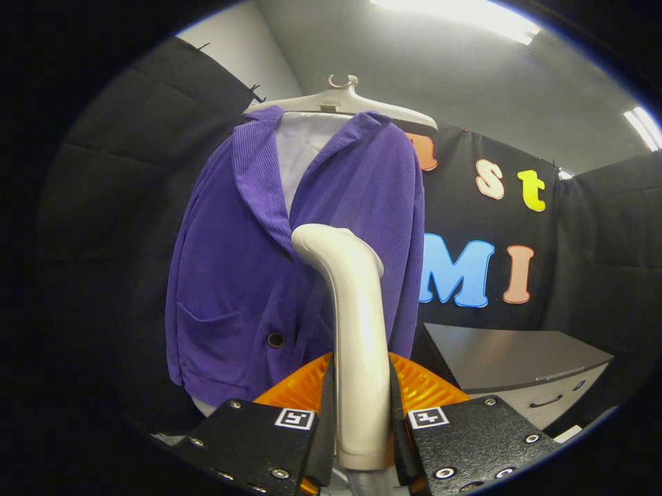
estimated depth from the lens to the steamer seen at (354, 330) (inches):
4.5
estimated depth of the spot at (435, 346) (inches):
14.1
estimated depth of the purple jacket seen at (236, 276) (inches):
11.1
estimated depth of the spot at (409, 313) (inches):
11.0
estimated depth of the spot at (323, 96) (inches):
13.1
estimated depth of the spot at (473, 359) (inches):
11.6
